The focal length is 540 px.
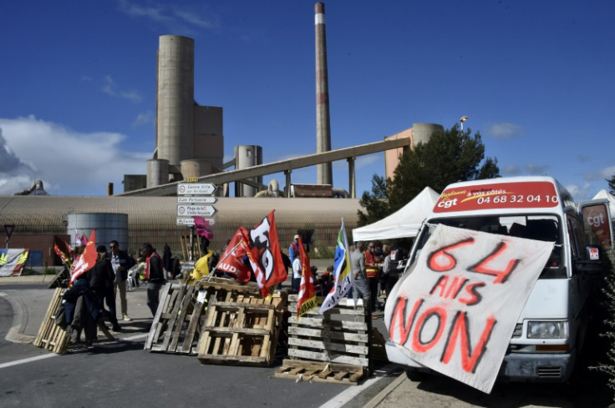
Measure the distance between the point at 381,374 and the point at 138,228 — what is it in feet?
117

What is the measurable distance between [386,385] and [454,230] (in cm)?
215

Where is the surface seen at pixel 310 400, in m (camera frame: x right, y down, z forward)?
(0.03, 2.26, 6.21)

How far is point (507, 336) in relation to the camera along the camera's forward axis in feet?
17.8

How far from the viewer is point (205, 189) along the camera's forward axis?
517 inches

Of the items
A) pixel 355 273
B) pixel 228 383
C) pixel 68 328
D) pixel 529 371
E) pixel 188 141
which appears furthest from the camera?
pixel 188 141

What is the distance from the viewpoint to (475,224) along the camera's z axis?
7297mm

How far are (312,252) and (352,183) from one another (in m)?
18.4

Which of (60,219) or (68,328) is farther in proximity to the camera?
(60,219)

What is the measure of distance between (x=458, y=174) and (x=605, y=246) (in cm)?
2070

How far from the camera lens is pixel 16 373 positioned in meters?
7.58

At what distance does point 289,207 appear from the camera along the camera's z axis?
4581 centimetres

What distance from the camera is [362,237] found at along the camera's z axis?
1628 centimetres

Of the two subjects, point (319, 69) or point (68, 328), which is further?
point (319, 69)

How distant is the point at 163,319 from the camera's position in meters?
9.07

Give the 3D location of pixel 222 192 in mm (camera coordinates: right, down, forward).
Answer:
(-9198, -1269, 58719)

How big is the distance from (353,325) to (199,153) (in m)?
57.0

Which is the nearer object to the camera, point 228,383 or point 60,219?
point 228,383

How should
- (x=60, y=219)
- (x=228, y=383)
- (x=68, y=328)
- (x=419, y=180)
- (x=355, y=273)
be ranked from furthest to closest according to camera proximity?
(x=60, y=219) → (x=419, y=180) → (x=355, y=273) → (x=68, y=328) → (x=228, y=383)

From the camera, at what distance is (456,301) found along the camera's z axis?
230 inches

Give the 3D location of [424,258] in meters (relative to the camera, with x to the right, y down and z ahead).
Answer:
(1.42, 0.66, 6.55)

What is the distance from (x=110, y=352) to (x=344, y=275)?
14.0 feet

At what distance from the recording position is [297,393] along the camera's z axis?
650 cm
